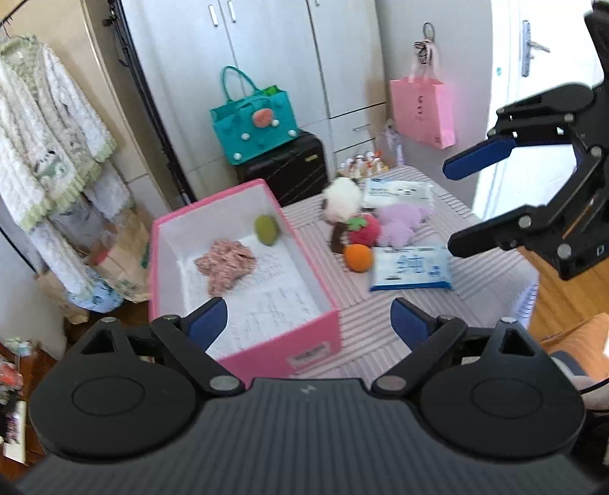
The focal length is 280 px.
### Need depth of the teal bag seen at column 255, row 118 from the camera.
around 92.3 centimeters

### Of the black suitcase seen at column 289, row 168 and the panda plush seen at column 341, row 198, which one is farther from the camera?
the black suitcase

### Assess if the striped table seen at column 381, row 331 is at a larger distance from the camera than pixel column 287, row 158. Yes or no?
no

### Now find how far the purple plush seen at column 400, row 225 is from the striped table seen at column 381, row 331.
around 17.6 centimeters

### please estimate depth for the purple plush seen at column 400, row 225
around 44.1 centimeters

### Is the strawberry plush seen at column 364, row 229 at a shallower depth than pixel column 75, row 271? Yes or no?
yes

### Compute the depth of the green plush seen at column 267, row 229 in camera coordinates.
around 49.3 centimeters

